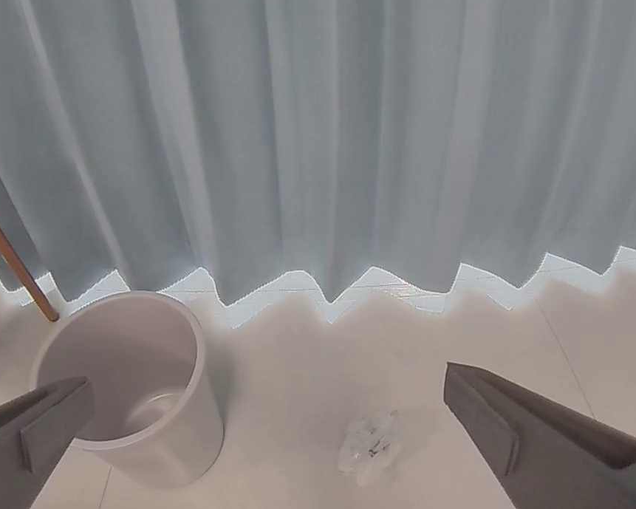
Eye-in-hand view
depth to the spot at <227, 234>: 27 in
closer: the spot at <295, 267> or the spot at <237, 157>: the spot at <237, 157>
the spot at <198, 443> observed depth: 19 in
3D dist the spot at <237, 157> to the spot at <295, 267>: 12 in
the spot at <379, 495> camera distance: 21 in
distance camera to the spot at <13, 210>: 25 in
